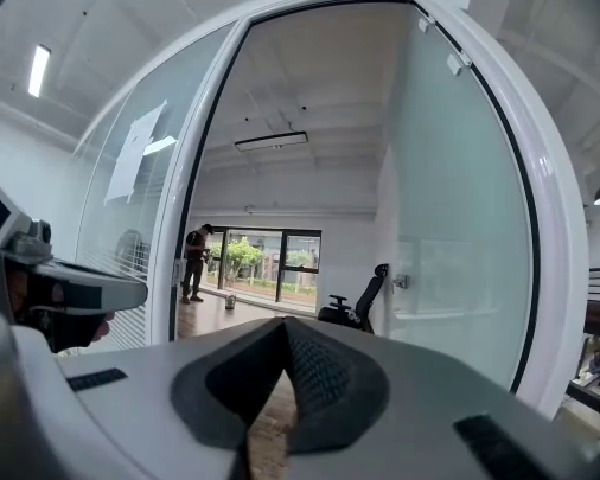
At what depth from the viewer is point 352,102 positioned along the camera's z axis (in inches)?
89.46

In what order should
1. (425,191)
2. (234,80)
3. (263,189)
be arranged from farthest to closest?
1. (263,189)
2. (234,80)
3. (425,191)

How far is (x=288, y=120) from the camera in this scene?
2.692 meters

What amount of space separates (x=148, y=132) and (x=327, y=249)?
11.234 ft

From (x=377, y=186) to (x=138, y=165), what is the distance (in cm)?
340.5

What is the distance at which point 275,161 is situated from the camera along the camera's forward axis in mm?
4015

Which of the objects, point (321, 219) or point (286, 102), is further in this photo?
point (321, 219)

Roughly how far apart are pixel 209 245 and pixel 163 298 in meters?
4.994

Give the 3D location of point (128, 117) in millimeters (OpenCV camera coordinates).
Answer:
(-1098, -795, 700)

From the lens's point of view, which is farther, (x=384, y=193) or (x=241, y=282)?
(x=241, y=282)

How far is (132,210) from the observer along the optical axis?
0.523m

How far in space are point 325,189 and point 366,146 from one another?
1.198 m

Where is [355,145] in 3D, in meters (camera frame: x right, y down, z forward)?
(1.110, -1.835, 3.191)

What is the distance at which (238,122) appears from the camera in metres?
2.798

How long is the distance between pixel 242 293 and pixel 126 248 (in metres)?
4.177

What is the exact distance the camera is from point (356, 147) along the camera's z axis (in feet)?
10.699

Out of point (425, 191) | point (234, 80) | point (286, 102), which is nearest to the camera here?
point (425, 191)

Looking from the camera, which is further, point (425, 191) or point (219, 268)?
point (219, 268)

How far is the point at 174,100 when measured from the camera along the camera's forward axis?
1.804 feet

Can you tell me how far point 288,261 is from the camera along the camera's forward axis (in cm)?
417.5

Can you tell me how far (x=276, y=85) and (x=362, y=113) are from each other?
1.396m

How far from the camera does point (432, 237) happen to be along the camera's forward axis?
0.739m

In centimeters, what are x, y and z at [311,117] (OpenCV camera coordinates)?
(22.8, -203.4, 262.5)
